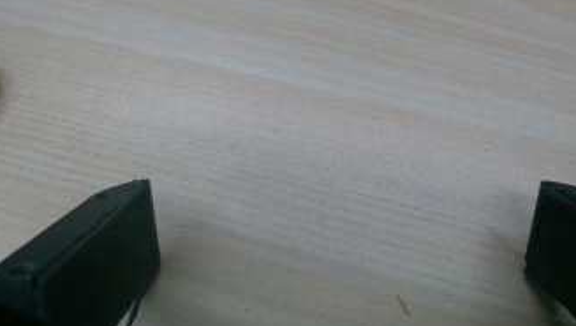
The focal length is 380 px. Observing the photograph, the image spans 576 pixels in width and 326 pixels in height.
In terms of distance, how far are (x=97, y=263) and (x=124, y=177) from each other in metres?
0.052

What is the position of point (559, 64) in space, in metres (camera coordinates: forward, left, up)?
(0.124, -0.091, 0.033)

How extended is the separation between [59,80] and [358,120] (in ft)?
0.323

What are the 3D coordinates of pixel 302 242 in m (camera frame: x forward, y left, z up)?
(0.100, -0.004, -0.021)

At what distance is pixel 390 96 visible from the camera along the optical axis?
4.74 inches

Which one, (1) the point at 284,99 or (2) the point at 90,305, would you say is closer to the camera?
(2) the point at 90,305

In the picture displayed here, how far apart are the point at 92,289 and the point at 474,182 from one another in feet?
0.314

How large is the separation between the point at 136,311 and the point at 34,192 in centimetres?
4.7

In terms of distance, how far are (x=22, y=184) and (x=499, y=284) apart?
13.2 centimetres

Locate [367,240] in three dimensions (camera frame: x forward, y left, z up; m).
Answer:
(0.099, -0.021, -0.020)

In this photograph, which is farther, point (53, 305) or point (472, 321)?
point (472, 321)

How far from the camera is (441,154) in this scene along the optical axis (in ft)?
0.361

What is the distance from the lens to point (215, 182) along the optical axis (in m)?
0.109

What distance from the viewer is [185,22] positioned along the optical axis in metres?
0.139

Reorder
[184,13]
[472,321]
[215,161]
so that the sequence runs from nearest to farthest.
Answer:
[472,321]
[215,161]
[184,13]

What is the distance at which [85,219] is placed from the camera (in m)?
0.065

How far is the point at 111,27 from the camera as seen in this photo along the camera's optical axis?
140mm

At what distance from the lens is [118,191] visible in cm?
7.5

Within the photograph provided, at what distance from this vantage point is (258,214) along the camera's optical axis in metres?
0.104

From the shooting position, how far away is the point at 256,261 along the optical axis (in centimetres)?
9.8

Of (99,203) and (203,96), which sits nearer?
(99,203)

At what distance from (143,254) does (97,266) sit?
0.015 metres

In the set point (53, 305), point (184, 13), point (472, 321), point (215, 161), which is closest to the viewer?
point (53, 305)
